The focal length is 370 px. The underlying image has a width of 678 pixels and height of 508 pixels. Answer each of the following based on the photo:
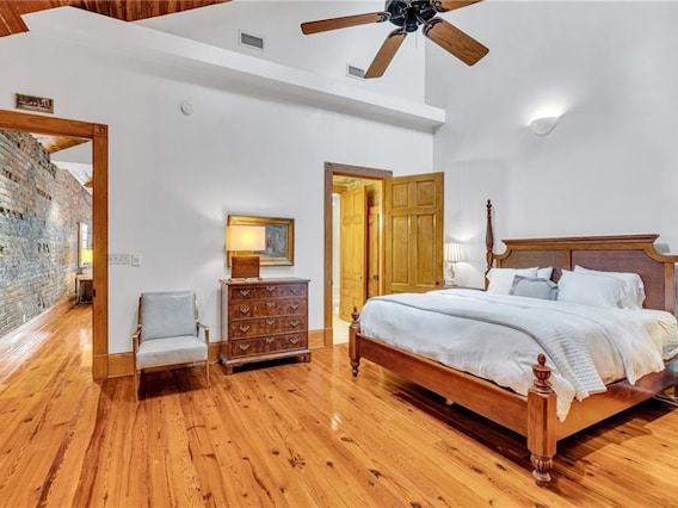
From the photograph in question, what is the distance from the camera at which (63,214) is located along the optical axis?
25.4ft

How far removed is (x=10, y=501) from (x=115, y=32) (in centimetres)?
357

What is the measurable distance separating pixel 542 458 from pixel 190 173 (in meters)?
3.84

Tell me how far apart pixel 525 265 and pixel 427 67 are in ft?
11.1

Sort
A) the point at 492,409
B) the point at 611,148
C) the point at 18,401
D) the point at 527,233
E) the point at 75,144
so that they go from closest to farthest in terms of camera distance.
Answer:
the point at 492,409, the point at 18,401, the point at 611,148, the point at 527,233, the point at 75,144

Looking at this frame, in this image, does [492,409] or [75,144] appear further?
[75,144]

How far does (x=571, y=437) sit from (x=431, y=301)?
1379mm

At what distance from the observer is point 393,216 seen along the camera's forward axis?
5.20 m

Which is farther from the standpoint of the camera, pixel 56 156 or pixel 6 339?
pixel 56 156

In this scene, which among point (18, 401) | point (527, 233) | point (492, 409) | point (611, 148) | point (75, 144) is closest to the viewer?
point (492, 409)

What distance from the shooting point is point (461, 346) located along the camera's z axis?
251 cm

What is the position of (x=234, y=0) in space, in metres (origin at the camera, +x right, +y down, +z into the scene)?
(-1.14, -2.77, 3.98)

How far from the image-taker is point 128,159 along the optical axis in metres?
3.60

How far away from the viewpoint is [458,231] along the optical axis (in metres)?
5.23

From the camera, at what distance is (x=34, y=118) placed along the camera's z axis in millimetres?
3224

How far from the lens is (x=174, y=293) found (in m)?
3.70

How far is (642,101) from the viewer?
3.42m

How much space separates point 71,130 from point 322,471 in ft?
11.9

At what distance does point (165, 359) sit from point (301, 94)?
10.8 ft

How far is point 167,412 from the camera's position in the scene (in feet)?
9.33

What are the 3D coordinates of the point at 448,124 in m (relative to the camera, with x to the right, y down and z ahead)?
(1.61, -1.91, 5.40)

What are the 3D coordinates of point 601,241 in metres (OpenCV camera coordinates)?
(2.60, -0.12, 3.64)

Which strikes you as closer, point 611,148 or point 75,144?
point 611,148
